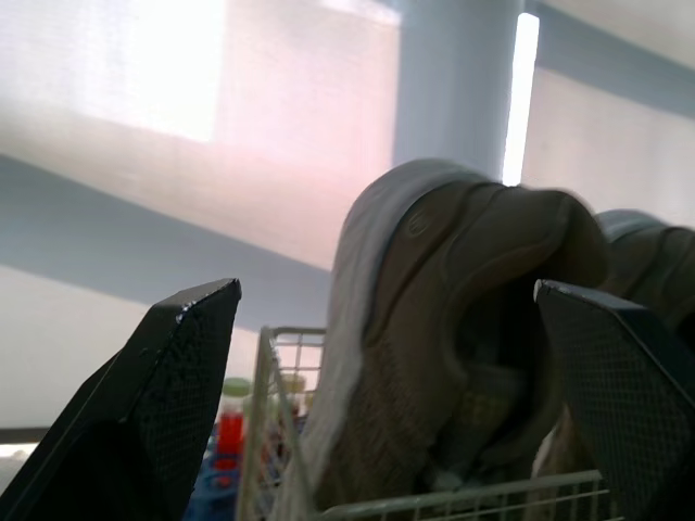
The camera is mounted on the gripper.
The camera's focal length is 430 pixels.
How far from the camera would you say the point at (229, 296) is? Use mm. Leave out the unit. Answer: 94
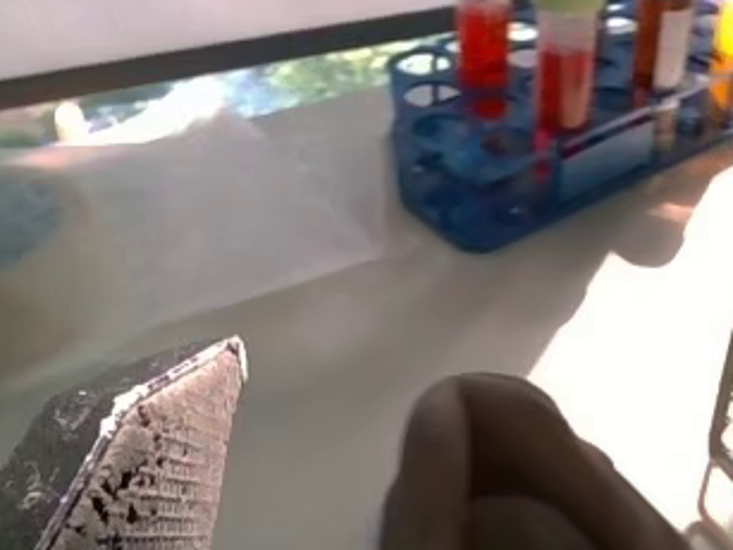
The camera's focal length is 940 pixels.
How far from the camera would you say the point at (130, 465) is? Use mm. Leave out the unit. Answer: 76
